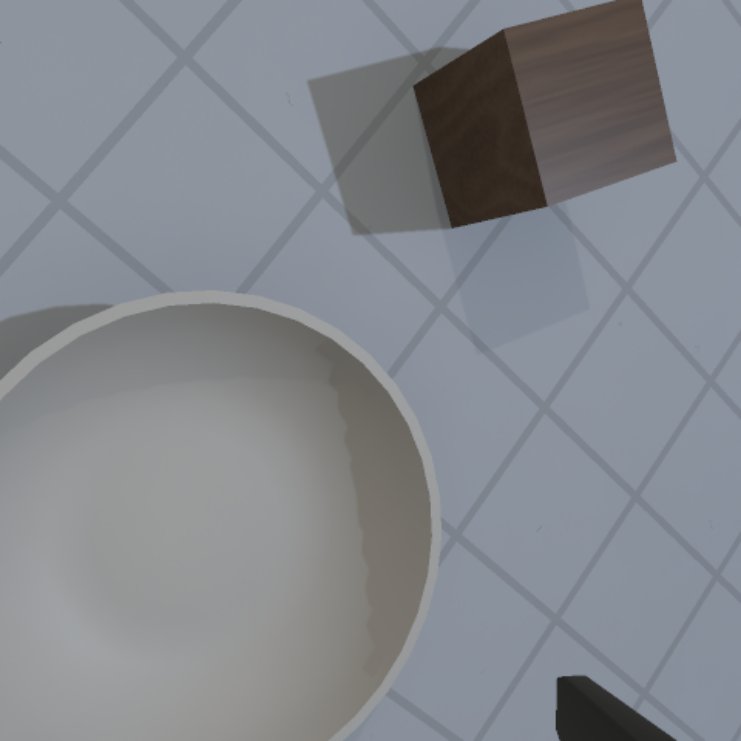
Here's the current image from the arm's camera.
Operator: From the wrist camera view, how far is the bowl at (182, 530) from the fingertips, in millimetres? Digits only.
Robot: 101
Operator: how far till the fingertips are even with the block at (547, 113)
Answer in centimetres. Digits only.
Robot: 9
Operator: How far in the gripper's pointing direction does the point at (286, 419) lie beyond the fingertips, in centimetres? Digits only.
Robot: 10
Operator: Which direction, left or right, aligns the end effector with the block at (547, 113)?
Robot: right
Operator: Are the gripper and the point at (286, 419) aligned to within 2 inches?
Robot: yes
